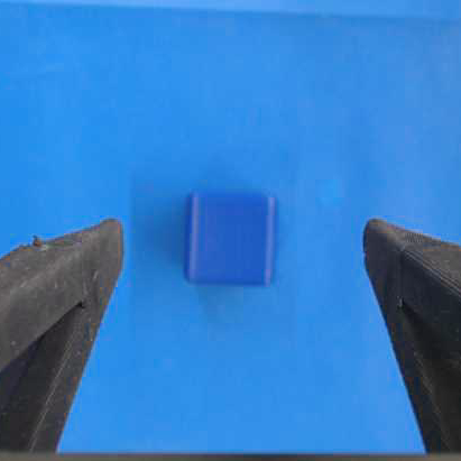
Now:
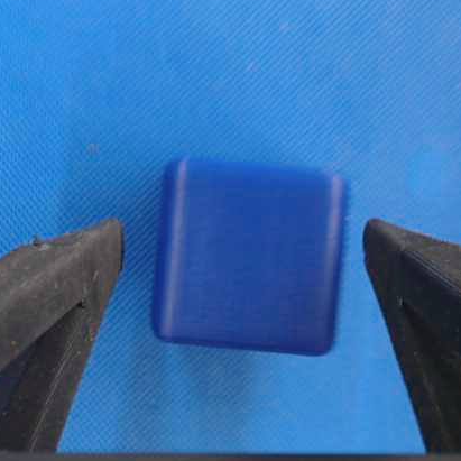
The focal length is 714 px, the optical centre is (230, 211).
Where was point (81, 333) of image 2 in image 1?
on the gripper
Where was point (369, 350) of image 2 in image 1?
[301, 305]
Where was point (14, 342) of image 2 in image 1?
on the gripper
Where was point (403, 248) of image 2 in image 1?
on the gripper
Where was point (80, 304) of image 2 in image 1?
on the gripper
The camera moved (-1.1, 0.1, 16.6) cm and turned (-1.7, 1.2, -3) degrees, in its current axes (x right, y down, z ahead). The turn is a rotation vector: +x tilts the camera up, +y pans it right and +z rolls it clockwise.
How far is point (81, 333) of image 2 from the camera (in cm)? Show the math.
Match in image 1: it moves with the camera, so can't triangulate
Depth by eye ≈ 14.1 cm
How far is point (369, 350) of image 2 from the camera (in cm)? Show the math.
Match in image 1: (301, 305)
Lens distortion: small
With the camera's turn undone = (301, 305) rotated by (1.7, -1.2, 3) degrees = (281, 287)
Disparity in x = 281 − 369 = -88 px
Pixels from centre = 281 − 230 = 51 px
Depth = (focal length × move right − pixels from centre × move ahead) / disparity = (714 × (-1.1) − 51 × 16.6) / (-88) = (-785.4 − 846.6) / (-88) = -1632 / (-88) = 18.5 cm
